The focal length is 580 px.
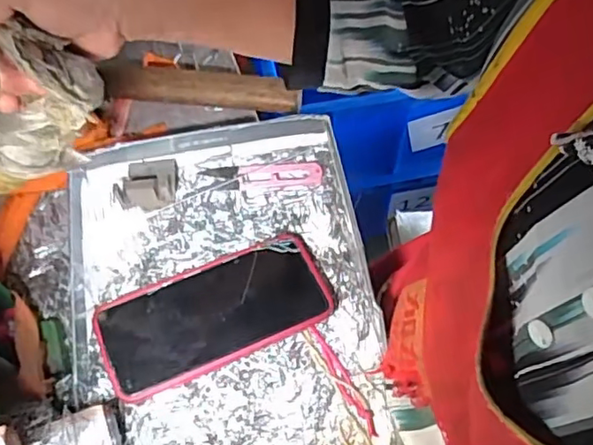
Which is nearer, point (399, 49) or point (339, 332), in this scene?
point (399, 49)

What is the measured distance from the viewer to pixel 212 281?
435mm

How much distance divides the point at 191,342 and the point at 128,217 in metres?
0.127

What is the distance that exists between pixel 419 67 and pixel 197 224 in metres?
0.211

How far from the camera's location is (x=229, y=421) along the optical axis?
40.1cm

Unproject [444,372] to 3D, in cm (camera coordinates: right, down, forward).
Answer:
(8.7, 8.8, 33.7)

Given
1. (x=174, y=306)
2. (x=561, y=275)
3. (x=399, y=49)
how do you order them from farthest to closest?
(x=174, y=306)
(x=399, y=49)
(x=561, y=275)

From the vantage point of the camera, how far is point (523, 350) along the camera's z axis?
0.258 m

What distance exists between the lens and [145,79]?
510 millimetres

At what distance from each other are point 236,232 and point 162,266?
63 mm

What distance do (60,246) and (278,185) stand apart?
0.181 m

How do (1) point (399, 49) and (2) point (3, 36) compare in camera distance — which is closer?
(2) point (3, 36)

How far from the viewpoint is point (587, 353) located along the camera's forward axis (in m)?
0.226

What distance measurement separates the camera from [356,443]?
398 mm

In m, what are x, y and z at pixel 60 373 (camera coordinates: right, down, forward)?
(-0.167, 0.107, 0.422)

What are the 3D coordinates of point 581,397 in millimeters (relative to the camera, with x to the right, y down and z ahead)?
(117, 72, 229)

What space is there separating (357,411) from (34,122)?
0.272 metres

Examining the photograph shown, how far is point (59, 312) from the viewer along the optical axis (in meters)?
0.455

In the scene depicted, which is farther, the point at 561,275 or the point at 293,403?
the point at 293,403

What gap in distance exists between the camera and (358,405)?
40.8 cm

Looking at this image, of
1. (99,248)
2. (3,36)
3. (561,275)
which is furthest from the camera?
(99,248)

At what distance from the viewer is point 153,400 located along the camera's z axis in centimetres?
39.7

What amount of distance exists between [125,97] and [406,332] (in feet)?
1.042
